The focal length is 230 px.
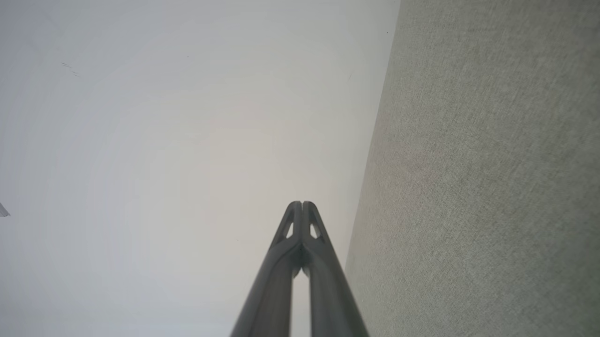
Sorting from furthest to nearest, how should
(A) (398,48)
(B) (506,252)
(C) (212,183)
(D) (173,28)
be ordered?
(C) (212,183) → (D) (173,28) → (A) (398,48) → (B) (506,252)

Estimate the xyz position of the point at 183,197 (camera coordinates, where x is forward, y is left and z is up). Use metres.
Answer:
(0.604, 0.302, -0.078)

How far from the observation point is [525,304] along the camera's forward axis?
0.122 metres

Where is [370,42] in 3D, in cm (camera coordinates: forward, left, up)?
(48.2, -15.0, 26.3)

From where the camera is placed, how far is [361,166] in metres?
0.616

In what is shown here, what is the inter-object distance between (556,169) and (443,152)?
0.085m

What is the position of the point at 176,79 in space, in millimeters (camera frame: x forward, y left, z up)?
(493, 263, 190)

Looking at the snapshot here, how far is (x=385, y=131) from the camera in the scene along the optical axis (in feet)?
1.055

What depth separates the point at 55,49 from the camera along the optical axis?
432 millimetres

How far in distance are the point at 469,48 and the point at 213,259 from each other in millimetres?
756

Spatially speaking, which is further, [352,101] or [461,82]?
[352,101]

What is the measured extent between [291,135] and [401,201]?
1.175 feet

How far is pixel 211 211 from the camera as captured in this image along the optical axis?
62.9 cm

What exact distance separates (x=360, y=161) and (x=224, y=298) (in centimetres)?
66.0

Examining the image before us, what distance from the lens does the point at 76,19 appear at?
416 millimetres

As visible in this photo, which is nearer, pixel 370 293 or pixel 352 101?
pixel 370 293

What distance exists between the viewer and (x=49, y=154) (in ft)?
1.685

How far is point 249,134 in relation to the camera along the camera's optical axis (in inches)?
22.18

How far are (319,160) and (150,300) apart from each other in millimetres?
730

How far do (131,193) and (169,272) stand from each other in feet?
0.943

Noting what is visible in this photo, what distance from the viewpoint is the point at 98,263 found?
2.175ft

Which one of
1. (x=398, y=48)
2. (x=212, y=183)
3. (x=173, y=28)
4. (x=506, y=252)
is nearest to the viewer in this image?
(x=506, y=252)
